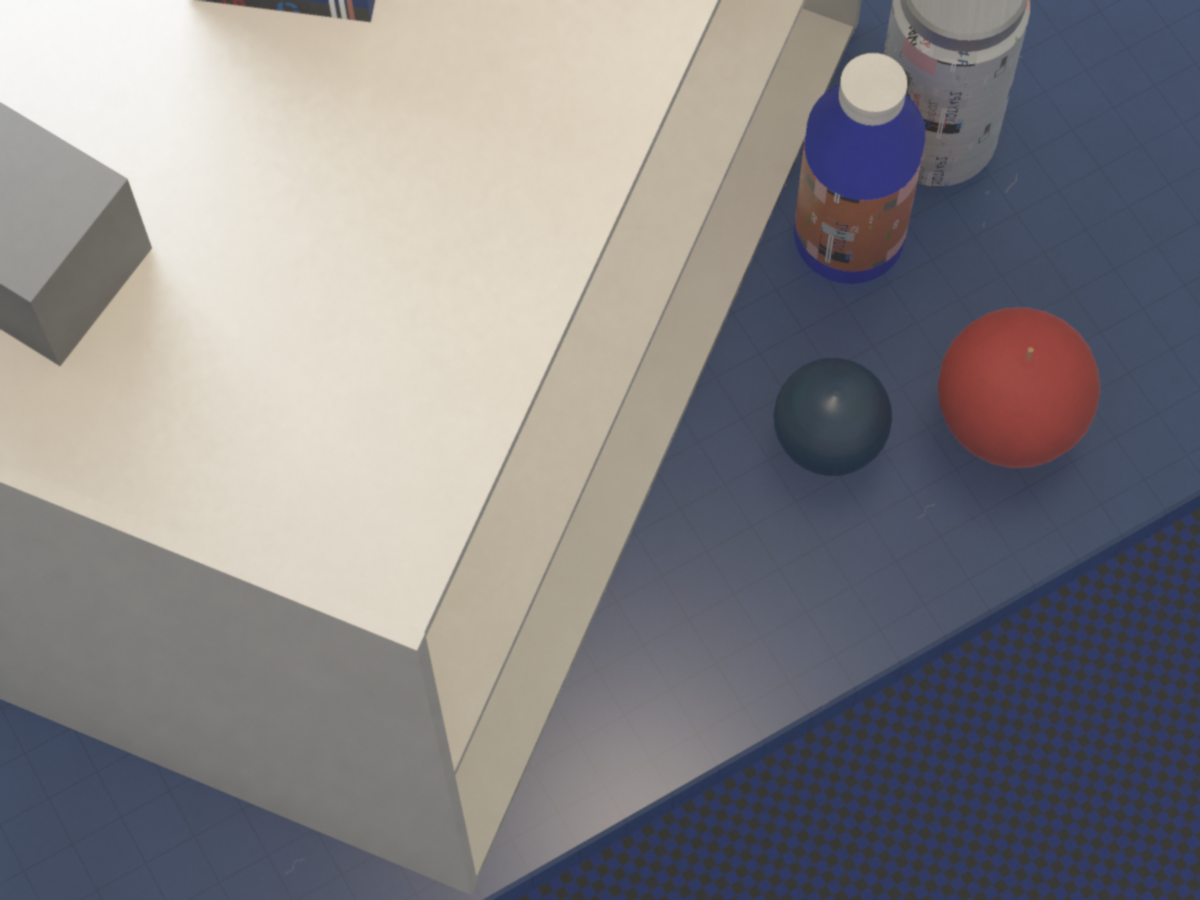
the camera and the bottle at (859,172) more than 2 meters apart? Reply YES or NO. NO.
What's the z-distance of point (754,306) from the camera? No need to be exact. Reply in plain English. About 1.5 meters.
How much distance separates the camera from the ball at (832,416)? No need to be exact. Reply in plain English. 1.4 meters from the camera.
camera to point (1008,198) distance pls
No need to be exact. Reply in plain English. Its depth is about 1.5 meters.
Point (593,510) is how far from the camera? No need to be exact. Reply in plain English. I'd say 1.4 meters.
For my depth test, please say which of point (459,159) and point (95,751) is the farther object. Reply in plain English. It would be point (95,751).
